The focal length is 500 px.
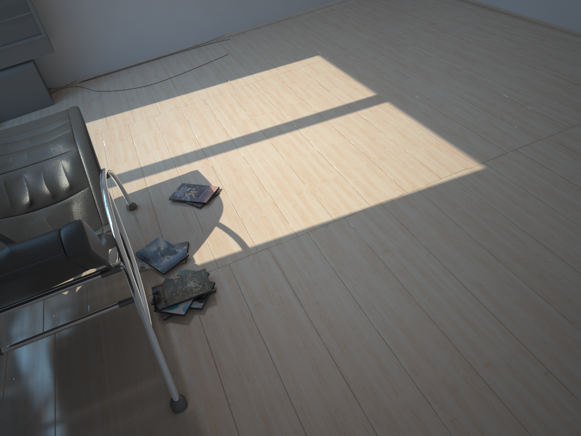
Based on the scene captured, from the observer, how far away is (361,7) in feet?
20.3

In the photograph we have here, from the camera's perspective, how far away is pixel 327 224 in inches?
119

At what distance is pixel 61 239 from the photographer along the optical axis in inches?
68.4

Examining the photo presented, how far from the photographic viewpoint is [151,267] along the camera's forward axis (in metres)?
2.98

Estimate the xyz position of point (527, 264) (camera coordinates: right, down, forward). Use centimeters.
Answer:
(118, 23, 251)

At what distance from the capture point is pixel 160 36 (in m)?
5.90

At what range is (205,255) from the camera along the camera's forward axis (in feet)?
9.87

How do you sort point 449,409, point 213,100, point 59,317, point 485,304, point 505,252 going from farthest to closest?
1. point 213,100
2. point 59,317
3. point 505,252
4. point 485,304
5. point 449,409

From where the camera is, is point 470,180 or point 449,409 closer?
point 449,409

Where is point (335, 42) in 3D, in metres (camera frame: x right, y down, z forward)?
(0.48, -1.88, 5.39)

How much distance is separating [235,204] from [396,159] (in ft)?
3.73

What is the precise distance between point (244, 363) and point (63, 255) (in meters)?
1.01

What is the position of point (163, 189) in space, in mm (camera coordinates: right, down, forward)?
(-925, -205, 3669)

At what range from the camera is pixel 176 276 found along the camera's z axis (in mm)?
2837

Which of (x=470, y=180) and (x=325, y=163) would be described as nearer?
(x=470, y=180)

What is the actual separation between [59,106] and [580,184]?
4910 millimetres

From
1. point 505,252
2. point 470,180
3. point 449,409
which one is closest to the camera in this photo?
point 449,409

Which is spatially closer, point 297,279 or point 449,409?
point 449,409

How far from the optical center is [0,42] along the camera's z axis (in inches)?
196

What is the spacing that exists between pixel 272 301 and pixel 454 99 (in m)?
2.37

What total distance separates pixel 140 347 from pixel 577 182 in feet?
8.53

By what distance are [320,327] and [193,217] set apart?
131 centimetres

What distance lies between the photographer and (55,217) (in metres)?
2.79
